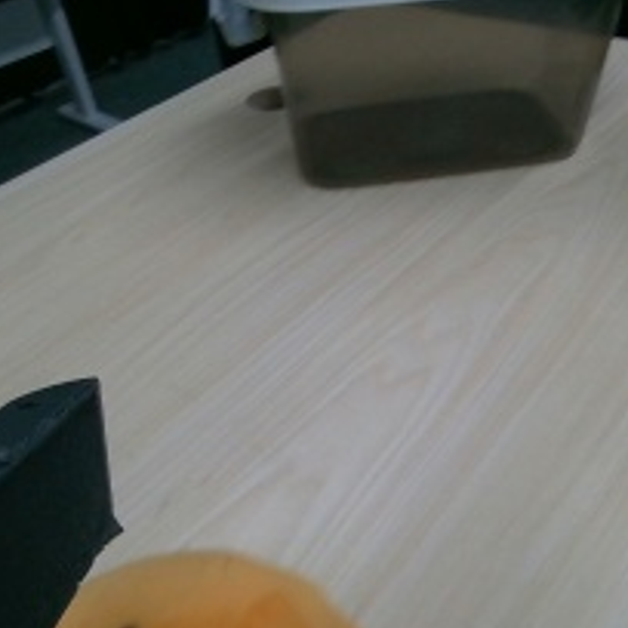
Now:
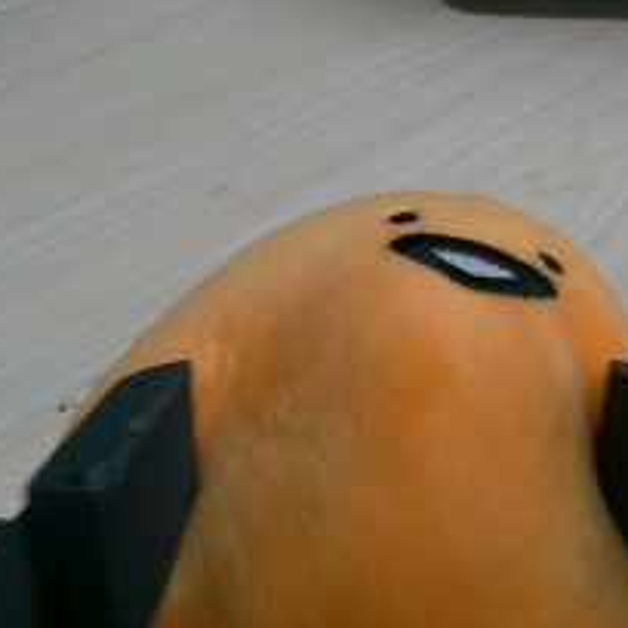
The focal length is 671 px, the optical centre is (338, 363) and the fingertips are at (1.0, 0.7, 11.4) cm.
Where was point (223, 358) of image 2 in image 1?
out of view
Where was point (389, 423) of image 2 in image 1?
out of view
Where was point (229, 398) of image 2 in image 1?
out of view
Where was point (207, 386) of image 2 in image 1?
out of view
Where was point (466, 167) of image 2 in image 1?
[314, 372]
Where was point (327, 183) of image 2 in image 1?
[188, 411]
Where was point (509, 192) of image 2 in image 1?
[351, 393]
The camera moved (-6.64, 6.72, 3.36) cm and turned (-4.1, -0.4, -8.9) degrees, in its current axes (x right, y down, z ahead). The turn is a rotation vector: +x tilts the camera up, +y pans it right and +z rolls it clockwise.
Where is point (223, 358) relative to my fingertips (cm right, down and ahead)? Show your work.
In image 1: out of view, so can't triangulate
Depth: about 10.5 cm
Right of the camera = (x - centre x) * depth / focal length = (223 - 338) * 10.5 / 671 = -1.8 cm
Down from the camera = (y - centre y) * depth / focal length = (358 - 363) * 10.5 / 671 = -0.1 cm
Offset = (right, down, depth) - fingertips = (-1.8, -0.1, 10.5) - (1.0, 0.7, 11.4) = (-2.8, -0.8, -0.9) cm
Would the fingertips close on that exact spot? maybe
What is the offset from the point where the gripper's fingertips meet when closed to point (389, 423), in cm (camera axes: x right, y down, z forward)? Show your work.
In image 1: out of view, so can't triangulate
Depth: about 9.3 cm
Right of the camera = (x - centre x) * depth / focal length = (389 - 338) * 9.3 / 671 = 0.7 cm
Down from the camera = (y - centre y) * depth / focal length = (423 - 363) * 9.3 / 671 = 0.8 cm
Offset = (right, down, depth) - fingertips = (0.7, 0.8, 9.3) - (1.0, 0.7, 11.4) = (-0.3, 0.1, -2.1) cm
Would the fingertips close on that exact spot? yes
